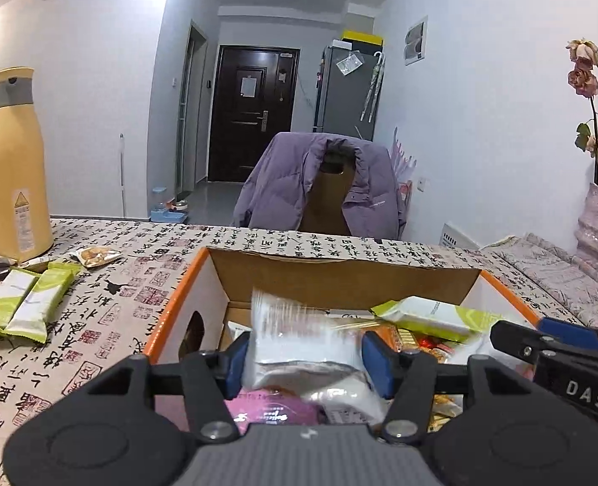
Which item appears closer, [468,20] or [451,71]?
[468,20]

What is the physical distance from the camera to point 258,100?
429.4 cm

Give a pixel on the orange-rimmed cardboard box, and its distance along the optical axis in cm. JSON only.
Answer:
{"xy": [179, 301], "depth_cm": 22.3}

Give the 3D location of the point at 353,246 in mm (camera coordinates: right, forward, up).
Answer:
(101, 576, -6)

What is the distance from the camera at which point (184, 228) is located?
1.882 feet

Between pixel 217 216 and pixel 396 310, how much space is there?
295.2 centimetres

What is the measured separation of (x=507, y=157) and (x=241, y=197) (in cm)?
107.0

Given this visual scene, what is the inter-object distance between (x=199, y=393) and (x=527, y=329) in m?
0.17

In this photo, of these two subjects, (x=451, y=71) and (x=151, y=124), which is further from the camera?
(x=151, y=124)

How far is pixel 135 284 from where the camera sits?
14.31 inches

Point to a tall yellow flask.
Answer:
[10,166]

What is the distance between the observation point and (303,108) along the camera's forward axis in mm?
4386

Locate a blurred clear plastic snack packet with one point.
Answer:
(288, 330)

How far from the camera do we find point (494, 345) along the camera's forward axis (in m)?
0.16

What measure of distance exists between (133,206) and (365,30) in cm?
314.2

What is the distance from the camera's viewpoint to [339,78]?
269.6 centimetres

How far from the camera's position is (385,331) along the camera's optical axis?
0.921 ft

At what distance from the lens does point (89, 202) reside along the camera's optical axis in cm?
243.2

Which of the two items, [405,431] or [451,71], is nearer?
[405,431]

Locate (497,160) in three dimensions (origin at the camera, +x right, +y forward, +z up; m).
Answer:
(0.818, 1.094, 0.355)

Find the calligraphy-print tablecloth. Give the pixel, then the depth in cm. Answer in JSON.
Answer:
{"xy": [103, 318], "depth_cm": 29.0}
